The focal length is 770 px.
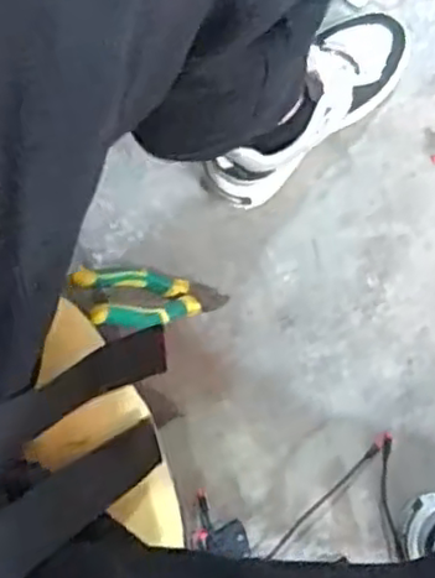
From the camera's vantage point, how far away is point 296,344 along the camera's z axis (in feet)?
2.68

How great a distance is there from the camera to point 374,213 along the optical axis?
82.6cm

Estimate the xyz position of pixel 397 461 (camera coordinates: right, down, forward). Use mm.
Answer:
(183, 175, 788)

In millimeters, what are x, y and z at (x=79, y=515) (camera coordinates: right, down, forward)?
(-72, 119, 427)

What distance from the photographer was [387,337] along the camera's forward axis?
809 millimetres

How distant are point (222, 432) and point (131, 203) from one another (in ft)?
0.87

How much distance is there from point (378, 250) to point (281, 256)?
0.10 metres

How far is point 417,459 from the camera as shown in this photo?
786 mm

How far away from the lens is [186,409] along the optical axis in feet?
2.67

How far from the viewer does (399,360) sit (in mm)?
804

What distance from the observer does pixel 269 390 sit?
0.81 meters

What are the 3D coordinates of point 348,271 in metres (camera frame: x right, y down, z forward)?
(0.141, -0.018, 0.817)

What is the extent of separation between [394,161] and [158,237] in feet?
0.90

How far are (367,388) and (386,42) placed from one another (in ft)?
1.22

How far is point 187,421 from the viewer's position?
81.0cm

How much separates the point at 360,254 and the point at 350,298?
49 mm

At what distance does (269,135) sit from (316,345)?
0.23 meters

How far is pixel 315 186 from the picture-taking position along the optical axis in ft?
2.68
